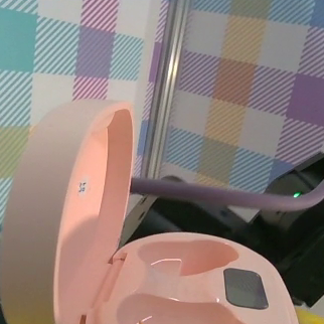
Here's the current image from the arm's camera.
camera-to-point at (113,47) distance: 79.5 centimeters
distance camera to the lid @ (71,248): 8.1 centimeters
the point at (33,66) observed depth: 66.6 centimeters
